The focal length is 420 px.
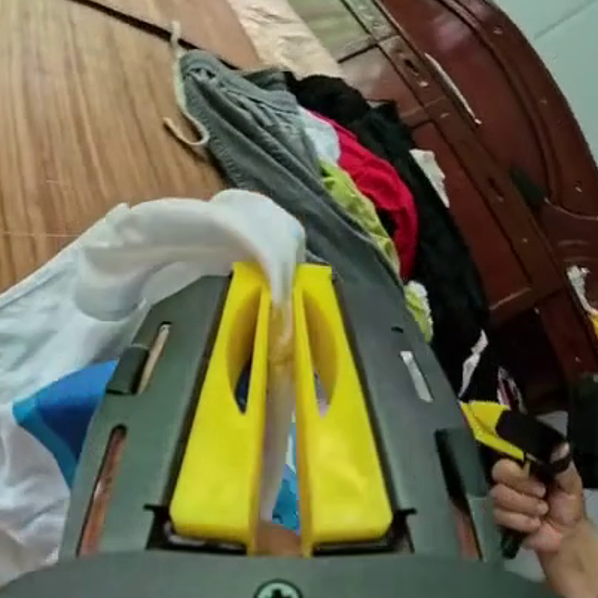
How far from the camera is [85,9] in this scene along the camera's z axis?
537 millimetres

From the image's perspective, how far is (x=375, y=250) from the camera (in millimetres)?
627

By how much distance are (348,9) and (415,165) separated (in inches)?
35.35

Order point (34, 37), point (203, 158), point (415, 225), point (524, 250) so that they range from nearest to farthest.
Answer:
point (34, 37)
point (203, 158)
point (415, 225)
point (524, 250)

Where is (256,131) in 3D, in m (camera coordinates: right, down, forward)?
(-0.064, -0.255, 0.604)

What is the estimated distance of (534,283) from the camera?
1168 millimetres

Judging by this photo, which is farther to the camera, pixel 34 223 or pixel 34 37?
pixel 34 37

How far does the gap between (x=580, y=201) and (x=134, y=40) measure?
138.6 centimetres

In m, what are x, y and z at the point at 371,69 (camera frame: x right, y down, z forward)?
(0.266, -0.816, 1.348)

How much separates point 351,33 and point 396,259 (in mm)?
1117

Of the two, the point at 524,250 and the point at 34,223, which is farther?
the point at 524,250

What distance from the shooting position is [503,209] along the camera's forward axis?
1.207 meters

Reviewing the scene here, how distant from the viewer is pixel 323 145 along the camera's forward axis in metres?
0.786

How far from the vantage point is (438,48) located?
1373 mm

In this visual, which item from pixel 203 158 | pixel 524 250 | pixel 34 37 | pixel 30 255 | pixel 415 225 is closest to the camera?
pixel 30 255

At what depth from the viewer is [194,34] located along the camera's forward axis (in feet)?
2.575

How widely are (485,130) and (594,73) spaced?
492mm

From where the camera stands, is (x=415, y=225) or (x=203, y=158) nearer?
(x=203, y=158)

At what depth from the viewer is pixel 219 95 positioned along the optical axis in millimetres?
608

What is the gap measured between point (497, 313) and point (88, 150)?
115.4 centimetres

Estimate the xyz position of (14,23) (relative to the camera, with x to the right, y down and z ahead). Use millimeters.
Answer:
(-383, -367, 404)

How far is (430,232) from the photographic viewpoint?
890mm

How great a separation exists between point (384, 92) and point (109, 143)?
113.8 centimetres
